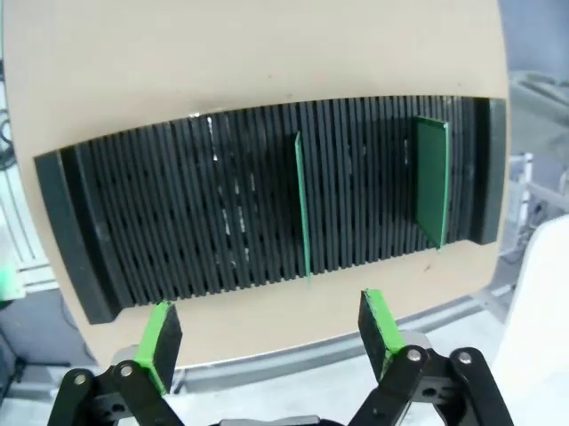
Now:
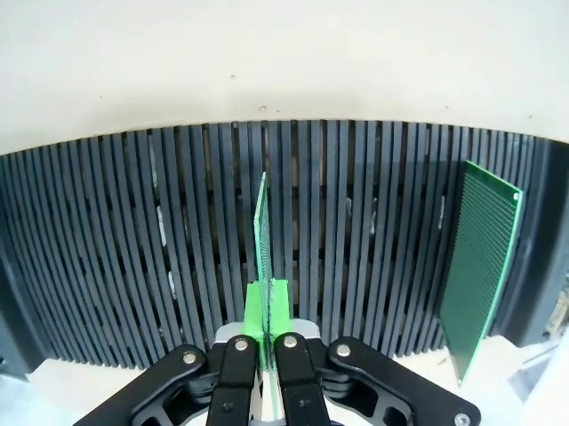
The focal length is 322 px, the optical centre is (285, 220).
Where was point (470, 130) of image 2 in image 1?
[417, 97]
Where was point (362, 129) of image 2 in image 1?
[352, 103]
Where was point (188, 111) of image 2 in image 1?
[242, 100]
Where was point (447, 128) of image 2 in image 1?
[402, 97]
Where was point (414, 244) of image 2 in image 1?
[392, 172]
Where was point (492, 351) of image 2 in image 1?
[464, 260]
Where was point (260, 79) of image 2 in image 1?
[286, 77]
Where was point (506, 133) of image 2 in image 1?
[441, 96]
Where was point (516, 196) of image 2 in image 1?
[445, 128]
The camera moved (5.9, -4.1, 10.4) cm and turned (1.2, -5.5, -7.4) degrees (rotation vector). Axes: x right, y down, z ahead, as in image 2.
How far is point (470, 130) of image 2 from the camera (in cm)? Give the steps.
Match in image 1: (417, 97)
Lens distortion: too large to triangulate
Depth ≈ 17.4 cm
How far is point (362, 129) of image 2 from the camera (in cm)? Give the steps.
Match in image 1: (352, 103)
Lens distortion: too large to triangulate
Depth ≈ 16.9 cm
